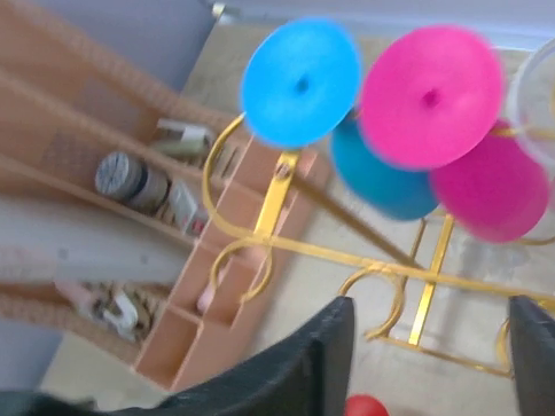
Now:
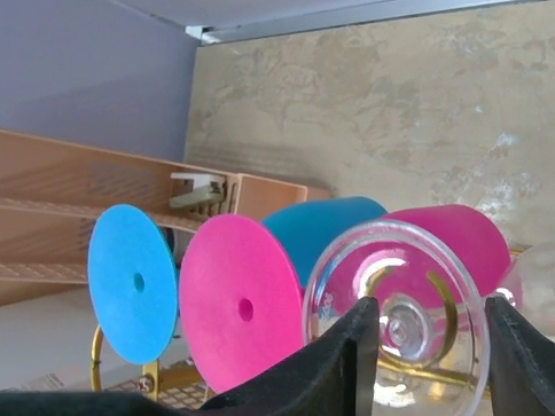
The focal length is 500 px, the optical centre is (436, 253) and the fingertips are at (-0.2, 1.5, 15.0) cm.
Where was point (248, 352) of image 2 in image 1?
[429, 132]
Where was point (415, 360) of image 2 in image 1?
out of view
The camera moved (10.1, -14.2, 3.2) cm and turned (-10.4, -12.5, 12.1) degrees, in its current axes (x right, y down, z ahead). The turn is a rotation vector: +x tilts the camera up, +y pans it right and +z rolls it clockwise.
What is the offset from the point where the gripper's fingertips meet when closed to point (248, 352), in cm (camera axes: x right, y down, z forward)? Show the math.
Match in image 1: (429, 132)
Lens distortion: small
With the camera's turn undone = (429, 132) rotated by (10.4, 12.5, -12.1) degrees = (504, 20)
Disparity in y = 20 - 352 = -332 px
Pixels from centre = 20 - 253 = -233 px
Depth = (focal length × move down - pixels from centre × move ahead) / disparity = (500 × (-14.2) - (-233) × 3.2) / (-332) = (-7100 - (-745.6)) / (-332) = -6354.4 / (-332) = 19.1 cm
Right of the camera = (x - centre x) × depth / focal length = (248 - 436) × 19.1 / 500 = -7.2 cm
Down from the camera = (y - centre y) × depth / focal length = (352 - 253) × 19.1 / 500 = 3.8 cm
Offset = (right, down, depth) - fingertips = (-7.2, 3.8, 19.1) - (-0.2, 1.5, 15.0) = (-7.0, 2.3, 4.1) cm
Between the fingers? no
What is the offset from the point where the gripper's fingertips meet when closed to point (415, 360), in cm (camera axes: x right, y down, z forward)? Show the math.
Match in image 1: out of view, so can't triangulate
Estimated depth ≈ 14.2 cm
Right of the camera = (x - centre x) × depth / focal length = (415 - 436) × 14.2 / 500 = -0.6 cm
Down from the camera = (y - centre y) × depth / focal length = (360 - 253) × 14.2 / 500 = 3.0 cm
Offset = (right, down, depth) - fingertips = (-0.6, 3.0, 14.2) - (-0.2, 1.5, 15.0) = (-0.4, 1.5, -0.8) cm
Between the fingers? yes
